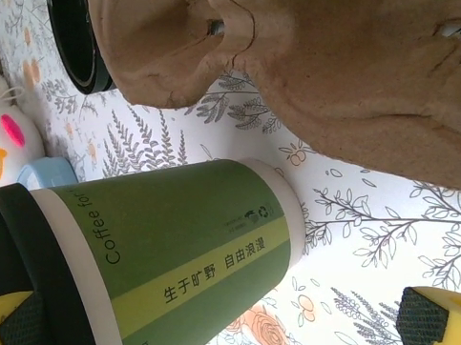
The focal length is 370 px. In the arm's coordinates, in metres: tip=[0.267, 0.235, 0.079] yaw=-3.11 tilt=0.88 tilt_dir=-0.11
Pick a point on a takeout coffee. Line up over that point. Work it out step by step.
Takeout coffee: at (190, 254)
Spot straight below the gripper: (377, 216)
Error right in the picture ≈ -0.028 m
Error up in the picture ≈ -0.002 m
Picture right, in the arm's axes = (cos(yaw), sin(yaw)) = (cos(-3.11), sin(-3.11)) = (-1.000, -0.032)
Picture up, in the arm's axes = (-sin(yaw), cos(yaw)) = (0.032, -1.000)
Move = error right × picture right + error up × picture up = -0.028 × (-1.000, -0.032) + (-0.002) × (0.032, -1.000) = (0.028, 0.003) m
New position = tip + move = (0.267, 0.235) + (0.028, 0.003) = (0.295, 0.238) m
Distance to move = √(0.028² + 0.003²) = 0.028 m
Lined up before moving (within 0.02 m)? 0.028 ≥ 0.02, so no
